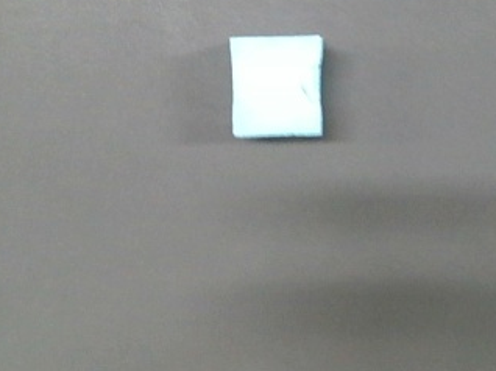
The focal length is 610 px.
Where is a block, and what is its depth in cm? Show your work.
Location: (273, 69)
Edge pixels: (275, 35), (278, 135)
Size in the image = sqrt((278 - 275)^2 + (135 - 35)^2) = 100 px
Actual size ≈ 6.2 cm
Distance from the camera = focal length * actual size / size in the image = 610 * 6.2 / 100 = 37.8 cm
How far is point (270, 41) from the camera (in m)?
0.38
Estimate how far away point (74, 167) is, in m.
0.45
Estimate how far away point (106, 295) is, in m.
0.48
